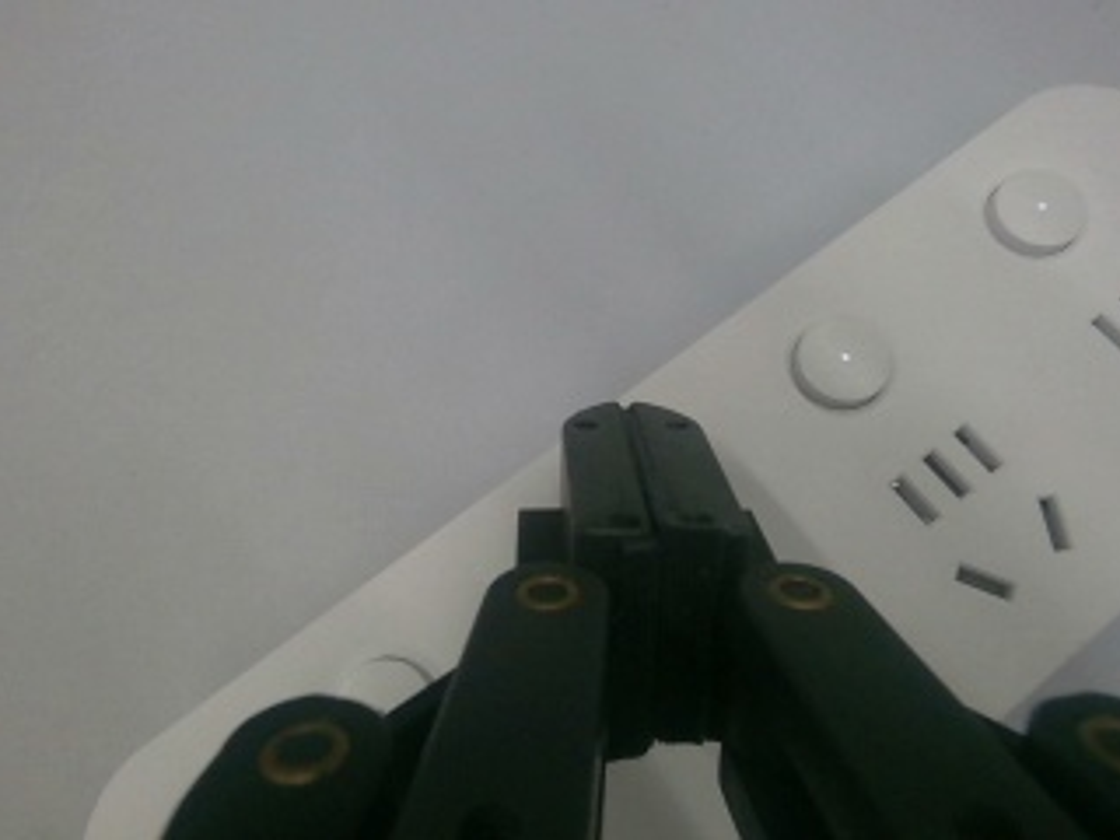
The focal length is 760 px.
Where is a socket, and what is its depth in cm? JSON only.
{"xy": [978, 509], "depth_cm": 10.8}
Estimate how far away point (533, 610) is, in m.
0.064
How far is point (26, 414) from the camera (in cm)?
15.4
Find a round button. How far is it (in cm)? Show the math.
Location: (845, 362)
Endpoints: (792, 364), (890, 364)
Size in the image = 890 - 792 = 98 px
Physical size ~ 1.5 cm
Distance = focal length * physical size / size in the image = 760 * 1.5 / 98 = 11.6 cm
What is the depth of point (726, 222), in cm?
16.1
